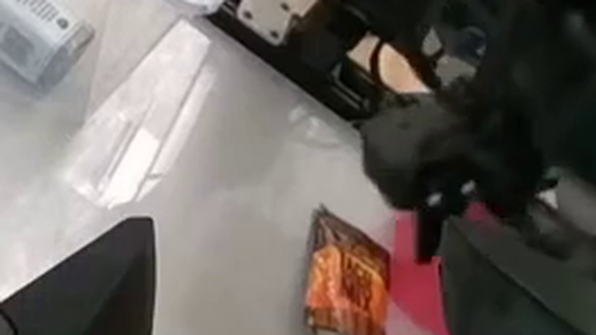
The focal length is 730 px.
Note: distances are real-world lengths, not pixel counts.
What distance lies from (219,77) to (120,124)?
0.422ft

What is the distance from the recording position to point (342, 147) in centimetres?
67.6

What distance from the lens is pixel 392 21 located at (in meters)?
0.633

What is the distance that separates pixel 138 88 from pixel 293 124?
0.504ft

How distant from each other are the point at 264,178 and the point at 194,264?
116 mm

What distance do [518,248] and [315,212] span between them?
0.501m

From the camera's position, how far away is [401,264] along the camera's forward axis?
2.008 ft

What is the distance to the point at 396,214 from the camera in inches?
26.28

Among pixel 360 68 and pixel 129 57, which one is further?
pixel 360 68

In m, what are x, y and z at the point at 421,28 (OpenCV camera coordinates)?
(0.105, -0.120, 0.630)

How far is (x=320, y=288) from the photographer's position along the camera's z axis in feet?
1.754

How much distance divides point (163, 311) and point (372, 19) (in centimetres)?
32.5

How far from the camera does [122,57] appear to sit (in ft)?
1.476

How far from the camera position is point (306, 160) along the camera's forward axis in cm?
63.4

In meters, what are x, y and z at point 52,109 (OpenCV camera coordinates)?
(-0.170, -0.040, 0.491)

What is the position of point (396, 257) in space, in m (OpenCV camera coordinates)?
(0.081, 0.074, 0.622)

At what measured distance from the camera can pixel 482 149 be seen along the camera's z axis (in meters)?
0.390

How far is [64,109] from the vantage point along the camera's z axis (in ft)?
1.632

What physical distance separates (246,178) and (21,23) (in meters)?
0.212
